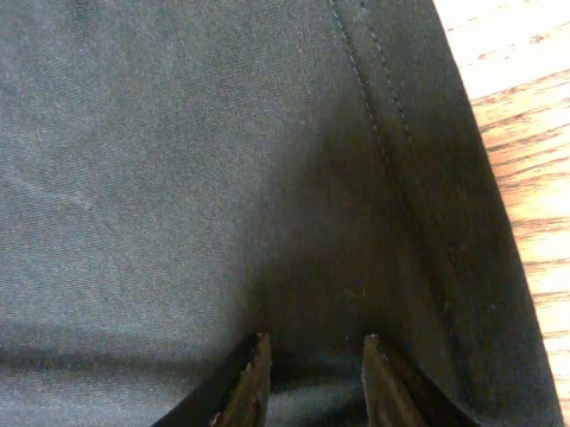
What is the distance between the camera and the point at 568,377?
86 mm

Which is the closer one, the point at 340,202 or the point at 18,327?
the point at 340,202

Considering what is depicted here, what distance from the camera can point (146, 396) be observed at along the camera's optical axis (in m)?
0.105

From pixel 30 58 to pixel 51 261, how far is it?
5.0 centimetres

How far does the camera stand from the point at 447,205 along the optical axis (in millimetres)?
83

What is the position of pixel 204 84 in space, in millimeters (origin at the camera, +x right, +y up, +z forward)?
(-18, 29, 88)

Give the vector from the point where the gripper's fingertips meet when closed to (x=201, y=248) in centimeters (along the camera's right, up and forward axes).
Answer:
(-2.8, 2.6, 0.2)

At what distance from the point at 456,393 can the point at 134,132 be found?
99 mm

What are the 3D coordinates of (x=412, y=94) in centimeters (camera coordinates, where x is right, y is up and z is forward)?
(2.7, 2.5, 8.0)

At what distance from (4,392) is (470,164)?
0.136 m

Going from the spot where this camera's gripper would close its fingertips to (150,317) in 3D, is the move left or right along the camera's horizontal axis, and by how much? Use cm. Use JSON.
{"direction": "left", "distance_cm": 4.2}

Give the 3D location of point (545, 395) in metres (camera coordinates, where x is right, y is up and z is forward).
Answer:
(0.062, -0.043, 0.086)

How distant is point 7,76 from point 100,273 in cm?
5.2

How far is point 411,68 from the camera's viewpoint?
0.079 m

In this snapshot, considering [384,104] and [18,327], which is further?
[18,327]

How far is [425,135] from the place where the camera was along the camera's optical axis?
81 mm

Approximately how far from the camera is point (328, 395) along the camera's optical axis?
0.309 feet

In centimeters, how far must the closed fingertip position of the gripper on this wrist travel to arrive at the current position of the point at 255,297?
2.0

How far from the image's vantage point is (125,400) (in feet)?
0.350

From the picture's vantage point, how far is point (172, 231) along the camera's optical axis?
3.83 inches

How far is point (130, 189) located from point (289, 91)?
0.046 m

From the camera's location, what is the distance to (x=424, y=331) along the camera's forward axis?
0.288ft

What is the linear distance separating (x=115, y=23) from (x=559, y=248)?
0.368 ft
